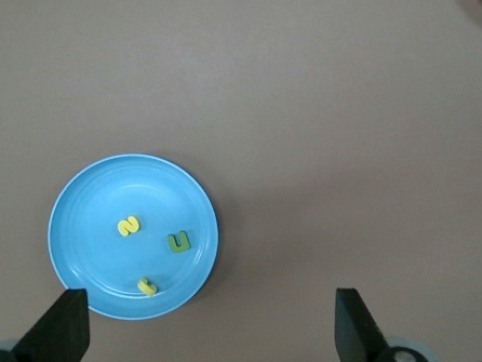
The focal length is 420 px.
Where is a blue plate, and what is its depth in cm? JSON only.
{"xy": [101, 260], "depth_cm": 50.8}
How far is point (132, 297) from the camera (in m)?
0.508
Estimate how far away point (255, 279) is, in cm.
52.3
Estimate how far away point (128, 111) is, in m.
0.508
